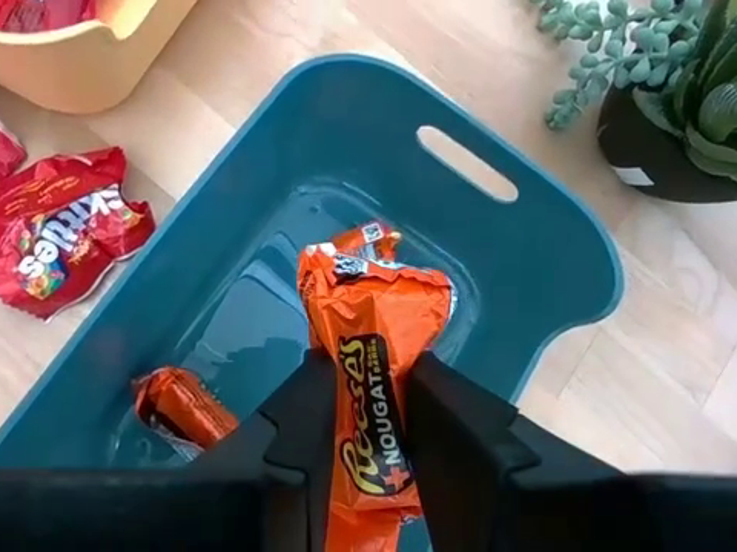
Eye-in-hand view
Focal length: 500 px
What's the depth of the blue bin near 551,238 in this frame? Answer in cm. 20.5 centimetres from the camera.
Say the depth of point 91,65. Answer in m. Maybe 0.180 metres.
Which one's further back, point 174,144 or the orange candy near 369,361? Point 174,144, it's more distant.
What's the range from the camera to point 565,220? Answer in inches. I'd estimate 7.7 inches.
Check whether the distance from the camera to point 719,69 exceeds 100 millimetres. Yes.
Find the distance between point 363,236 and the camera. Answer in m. I'd say 0.117 metres.
